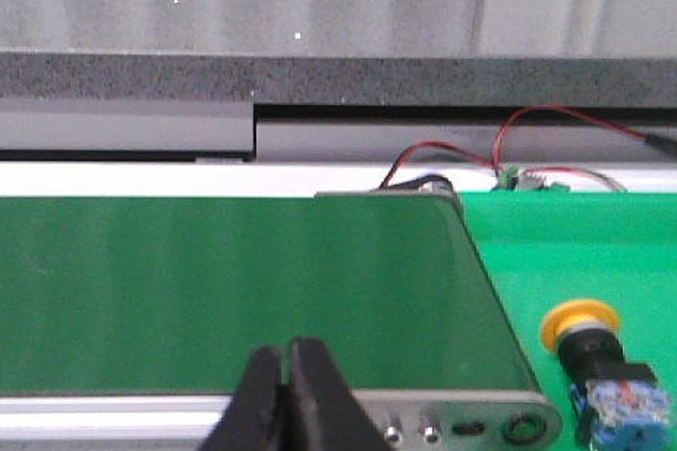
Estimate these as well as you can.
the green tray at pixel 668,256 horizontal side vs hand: Right
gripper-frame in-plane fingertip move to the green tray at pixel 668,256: 240 mm right, then 123 mm down
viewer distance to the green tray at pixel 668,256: 461 mm
